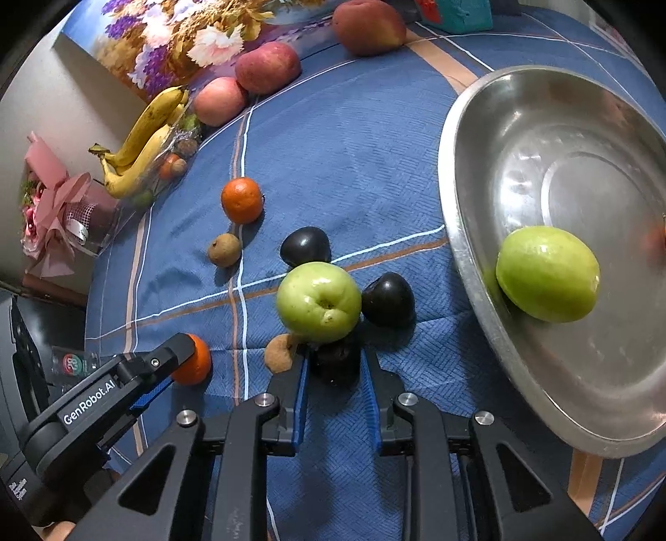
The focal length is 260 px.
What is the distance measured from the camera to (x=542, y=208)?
100mm

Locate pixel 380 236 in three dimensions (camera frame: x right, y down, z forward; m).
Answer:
(0.027, -0.027, 0.137)

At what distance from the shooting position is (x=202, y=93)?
0.727 ft

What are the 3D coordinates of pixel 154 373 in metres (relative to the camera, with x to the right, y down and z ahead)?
(-0.105, 0.052, 0.119)

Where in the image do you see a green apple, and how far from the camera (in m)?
[319,302], 0.099 m

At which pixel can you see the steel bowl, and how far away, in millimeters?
(470,258), 86 millimeters

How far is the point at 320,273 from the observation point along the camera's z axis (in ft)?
0.337

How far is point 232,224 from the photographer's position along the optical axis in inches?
7.74

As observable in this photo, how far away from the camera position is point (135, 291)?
0.267 meters

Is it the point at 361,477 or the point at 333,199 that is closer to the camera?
the point at 361,477

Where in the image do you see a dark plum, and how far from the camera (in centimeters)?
(335,360), 11.6 centimeters

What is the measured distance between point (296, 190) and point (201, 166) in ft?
0.567

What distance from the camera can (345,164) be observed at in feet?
0.520

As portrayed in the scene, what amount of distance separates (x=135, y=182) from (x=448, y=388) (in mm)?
401

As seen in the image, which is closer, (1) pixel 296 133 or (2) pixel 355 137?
(2) pixel 355 137

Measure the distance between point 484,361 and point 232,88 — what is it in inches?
14.23

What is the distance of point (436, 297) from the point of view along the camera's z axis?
11.7 cm

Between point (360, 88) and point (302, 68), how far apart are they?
0.129 metres

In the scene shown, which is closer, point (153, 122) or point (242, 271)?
point (242, 271)

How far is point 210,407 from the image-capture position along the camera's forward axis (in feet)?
0.542
